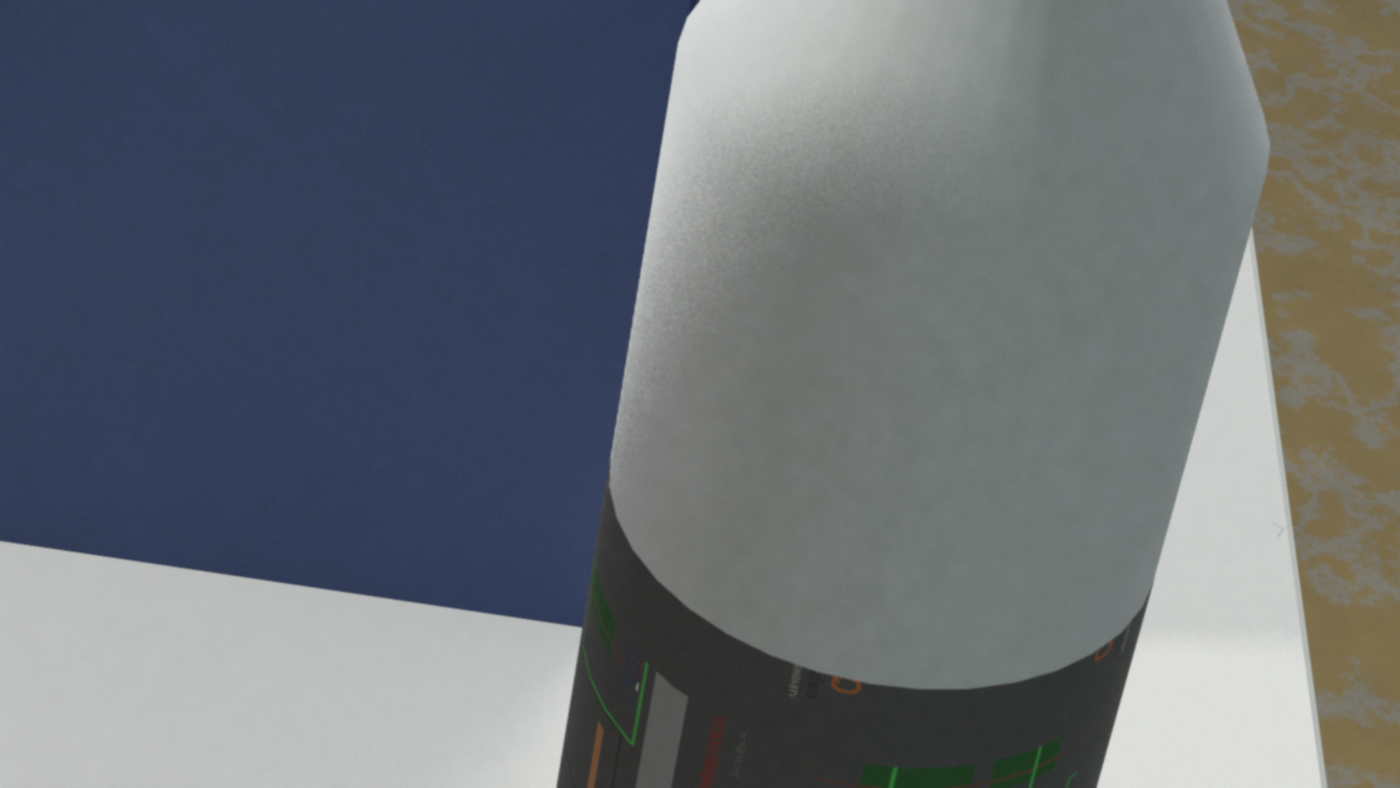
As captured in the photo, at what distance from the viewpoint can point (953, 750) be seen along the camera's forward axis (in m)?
0.59

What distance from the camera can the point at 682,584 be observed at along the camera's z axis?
584 mm

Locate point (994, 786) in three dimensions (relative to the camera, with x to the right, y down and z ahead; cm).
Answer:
(4.5, 6.0, 59.5)

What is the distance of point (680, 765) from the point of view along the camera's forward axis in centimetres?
60.1

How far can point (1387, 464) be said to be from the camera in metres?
2.33

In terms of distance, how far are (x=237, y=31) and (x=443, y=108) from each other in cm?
4.2

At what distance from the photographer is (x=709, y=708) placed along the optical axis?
1.939 feet

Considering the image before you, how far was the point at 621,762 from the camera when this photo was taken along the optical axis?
0.61 metres

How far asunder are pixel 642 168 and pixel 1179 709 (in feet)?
0.58

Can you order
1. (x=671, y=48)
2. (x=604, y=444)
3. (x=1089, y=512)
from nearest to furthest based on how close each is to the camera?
(x=1089, y=512) → (x=671, y=48) → (x=604, y=444)

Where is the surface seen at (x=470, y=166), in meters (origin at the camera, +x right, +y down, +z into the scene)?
(-0.044, -0.044, 0.749)

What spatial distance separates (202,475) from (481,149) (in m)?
0.10

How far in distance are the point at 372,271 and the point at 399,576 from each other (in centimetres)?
7.8

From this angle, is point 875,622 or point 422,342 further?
point 422,342

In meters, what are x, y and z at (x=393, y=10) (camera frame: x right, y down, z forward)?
(-0.058, -0.072, 0.729)

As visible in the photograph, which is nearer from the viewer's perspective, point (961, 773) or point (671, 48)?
point (961, 773)

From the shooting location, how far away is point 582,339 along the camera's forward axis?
772mm

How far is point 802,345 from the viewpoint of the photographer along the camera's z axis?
54.7 cm

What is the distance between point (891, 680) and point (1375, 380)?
186.5 centimetres

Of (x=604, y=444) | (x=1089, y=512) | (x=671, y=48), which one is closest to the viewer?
(x=1089, y=512)

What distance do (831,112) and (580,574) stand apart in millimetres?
288

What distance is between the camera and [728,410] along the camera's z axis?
1.844ft

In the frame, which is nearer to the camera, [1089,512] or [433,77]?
[1089,512]
